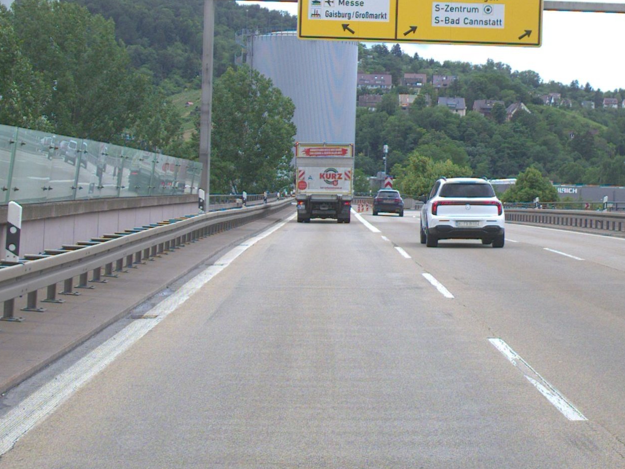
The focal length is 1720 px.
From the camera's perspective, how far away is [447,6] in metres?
56.0

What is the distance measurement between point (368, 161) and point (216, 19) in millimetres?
19491

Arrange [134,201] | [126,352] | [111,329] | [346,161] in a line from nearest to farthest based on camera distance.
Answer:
[126,352] < [111,329] < [134,201] < [346,161]

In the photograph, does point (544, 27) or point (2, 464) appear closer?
point (2, 464)

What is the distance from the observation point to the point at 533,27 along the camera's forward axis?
56.0 meters

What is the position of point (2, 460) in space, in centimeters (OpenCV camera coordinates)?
(-174, 126, 969)

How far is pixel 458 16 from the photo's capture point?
5606cm

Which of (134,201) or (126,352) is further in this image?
(134,201)

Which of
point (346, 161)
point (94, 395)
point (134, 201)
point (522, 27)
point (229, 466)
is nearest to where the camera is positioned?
point (229, 466)

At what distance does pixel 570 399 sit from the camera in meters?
12.5

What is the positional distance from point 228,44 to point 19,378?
4424 cm

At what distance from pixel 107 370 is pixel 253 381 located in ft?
4.49

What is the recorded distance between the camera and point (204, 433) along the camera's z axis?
10.8 meters

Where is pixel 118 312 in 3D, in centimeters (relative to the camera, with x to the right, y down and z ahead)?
(-218, 87, 1944)

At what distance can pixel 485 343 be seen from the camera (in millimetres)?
16764

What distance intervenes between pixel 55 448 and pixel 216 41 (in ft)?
154

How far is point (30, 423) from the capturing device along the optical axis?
11087mm

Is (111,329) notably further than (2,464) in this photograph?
Yes

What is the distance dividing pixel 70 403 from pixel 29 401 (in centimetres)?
30

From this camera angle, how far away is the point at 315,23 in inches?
2210

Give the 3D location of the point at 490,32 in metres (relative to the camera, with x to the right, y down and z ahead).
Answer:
(5.81, -6.53, 56.03)

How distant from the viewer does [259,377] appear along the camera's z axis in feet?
45.3

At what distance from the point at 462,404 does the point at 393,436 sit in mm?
1620
